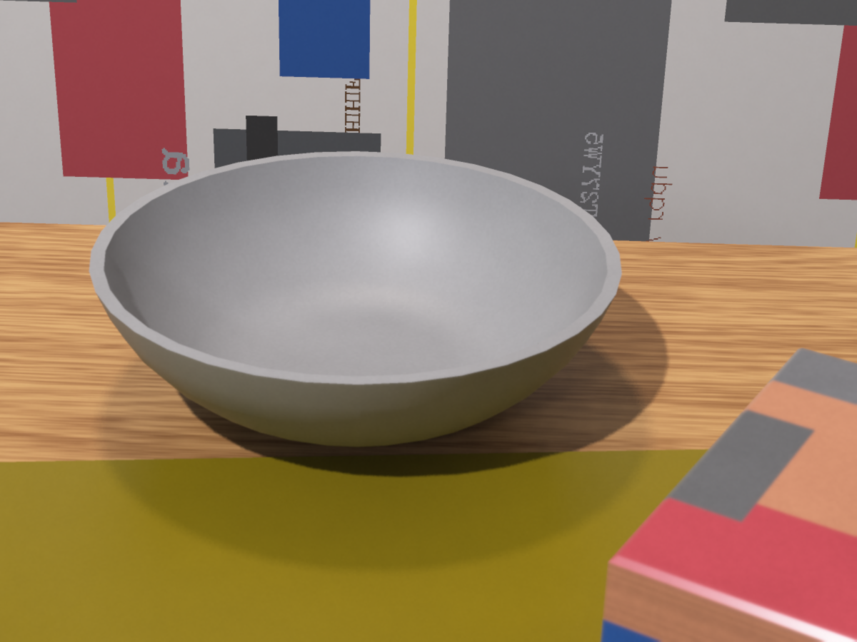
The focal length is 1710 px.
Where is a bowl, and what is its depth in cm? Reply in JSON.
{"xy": [355, 292], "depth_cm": 40.7}
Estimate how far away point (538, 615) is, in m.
0.308
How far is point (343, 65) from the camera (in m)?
0.696
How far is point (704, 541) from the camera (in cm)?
20.5
